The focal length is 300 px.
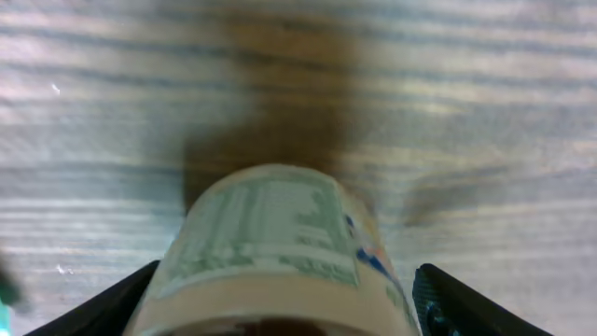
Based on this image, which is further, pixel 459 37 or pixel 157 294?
pixel 459 37

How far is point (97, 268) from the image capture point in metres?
0.116

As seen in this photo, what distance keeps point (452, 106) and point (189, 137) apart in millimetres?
81

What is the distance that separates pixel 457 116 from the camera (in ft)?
0.303

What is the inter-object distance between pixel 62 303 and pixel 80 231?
41 mm

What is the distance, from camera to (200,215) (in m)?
0.083

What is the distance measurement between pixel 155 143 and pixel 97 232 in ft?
0.145

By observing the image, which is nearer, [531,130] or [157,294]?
[157,294]

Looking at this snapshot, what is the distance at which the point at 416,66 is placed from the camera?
8.6 centimetres

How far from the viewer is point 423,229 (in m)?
0.110

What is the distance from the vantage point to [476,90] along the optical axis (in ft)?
0.292

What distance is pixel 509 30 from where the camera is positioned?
3.25 inches

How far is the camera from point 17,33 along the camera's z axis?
0.081 meters

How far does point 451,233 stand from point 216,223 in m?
0.086

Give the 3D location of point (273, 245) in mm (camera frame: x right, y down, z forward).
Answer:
(-5, 16, 62)

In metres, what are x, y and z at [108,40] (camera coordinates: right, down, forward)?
(-0.051, -0.035, 0.082)

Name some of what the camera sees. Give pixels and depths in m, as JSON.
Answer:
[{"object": "green-and-white printed label", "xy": [275, 232], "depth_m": 0.065}]

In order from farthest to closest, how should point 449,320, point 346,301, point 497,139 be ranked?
1. point 497,139
2. point 449,320
3. point 346,301
